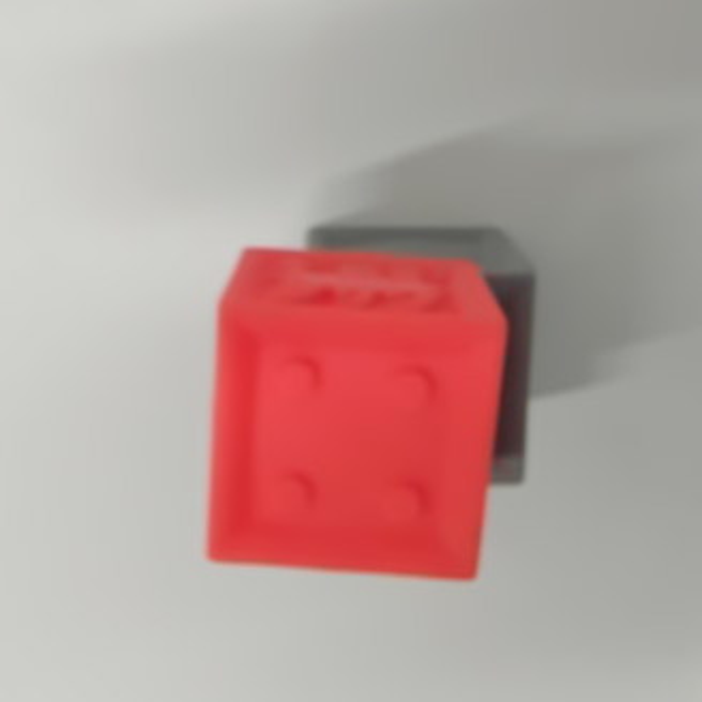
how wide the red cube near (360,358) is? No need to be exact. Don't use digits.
five centimetres

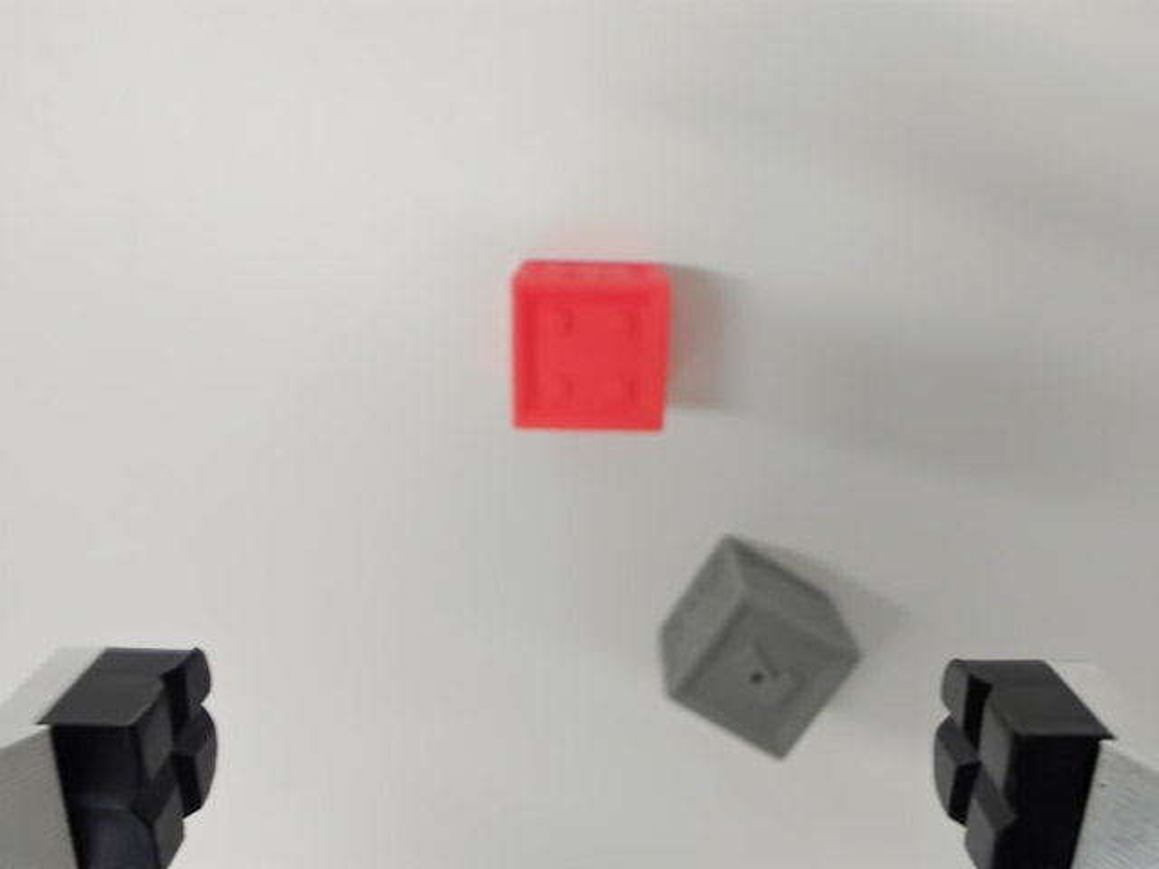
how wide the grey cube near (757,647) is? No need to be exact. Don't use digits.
seven centimetres

